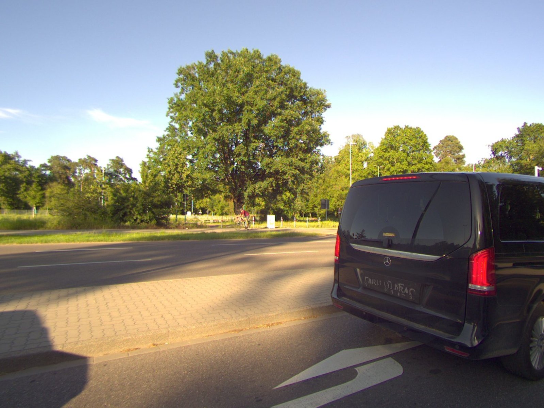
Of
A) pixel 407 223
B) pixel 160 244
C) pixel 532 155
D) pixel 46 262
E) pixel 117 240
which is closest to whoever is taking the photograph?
pixel 407 223

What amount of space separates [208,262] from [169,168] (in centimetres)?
2021

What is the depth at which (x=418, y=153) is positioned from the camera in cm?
7209

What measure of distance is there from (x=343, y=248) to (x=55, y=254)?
30.2ft

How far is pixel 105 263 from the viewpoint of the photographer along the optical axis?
26.9 feet

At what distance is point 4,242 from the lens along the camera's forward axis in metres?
12.9

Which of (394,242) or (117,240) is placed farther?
(117,240)

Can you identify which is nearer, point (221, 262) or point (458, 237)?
point (458, 237)

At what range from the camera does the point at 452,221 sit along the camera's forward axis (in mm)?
2839

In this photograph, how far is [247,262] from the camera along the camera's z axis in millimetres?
8742

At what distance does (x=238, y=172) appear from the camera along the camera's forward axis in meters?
39.1

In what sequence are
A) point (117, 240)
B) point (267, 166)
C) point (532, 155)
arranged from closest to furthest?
point (117, 240) < point (267, 166) < point (532, 155)

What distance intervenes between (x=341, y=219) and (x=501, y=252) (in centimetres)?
158

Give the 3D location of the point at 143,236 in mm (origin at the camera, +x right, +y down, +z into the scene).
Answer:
(-6146, 1520, 16008)

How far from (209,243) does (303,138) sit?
2584 centimetres

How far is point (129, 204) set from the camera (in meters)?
23.6

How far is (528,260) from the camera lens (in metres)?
2.84

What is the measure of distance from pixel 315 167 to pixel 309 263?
30572 millimetres

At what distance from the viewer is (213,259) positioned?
30.4 ft

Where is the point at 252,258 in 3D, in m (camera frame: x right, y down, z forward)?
(-0.55, 1.48, 9.52)

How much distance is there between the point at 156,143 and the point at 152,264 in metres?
36.6

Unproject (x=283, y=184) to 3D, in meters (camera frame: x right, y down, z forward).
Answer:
(1.56, -2.71, 47.40)

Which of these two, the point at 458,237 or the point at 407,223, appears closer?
the point at 458,237
